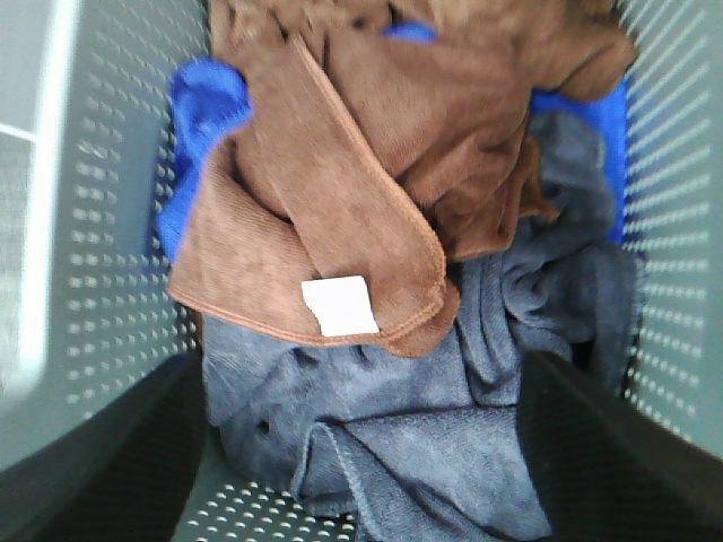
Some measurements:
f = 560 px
Estimate, in the real 3D scene, the distance from the brown towel at (373, 148) to the grey towel at (453, 452). Roughly is fine.
=> Roughly 14 centimeters.
Estimate, in the real 3D scene, the distance from the point at (514, 447) to the point at (653, 55). Roughly is fine.
=> Roughly 19 centimeters.
Estimate, in the real 3D scene, the distance from the blue towel at (202, 102) to the point at (559, 77). Roughly is fine.
=> Roughly 19 centimeters.
Estimate, in the real 3D scene, the distance from the white label at (340, 305) to the point at (673, 185). Roughly is fine.
=> Roughly 15 centimeters.
